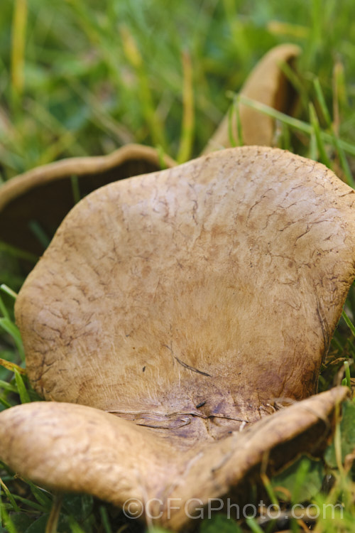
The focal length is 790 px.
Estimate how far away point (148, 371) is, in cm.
19.1
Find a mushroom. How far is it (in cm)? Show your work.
Pixel: (263, 92)
Endpoints: (204, 153), (295, 45)
Apparent size = √((295 - 204)² + (153 - 45)²) = 141 px
Physical size ≈ 4.5 cm
Distance = focal length · physical size / apparent size = 790 · 4.5 / 141 = 25.2 cm
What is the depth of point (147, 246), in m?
0.20
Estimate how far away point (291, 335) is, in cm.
18.2
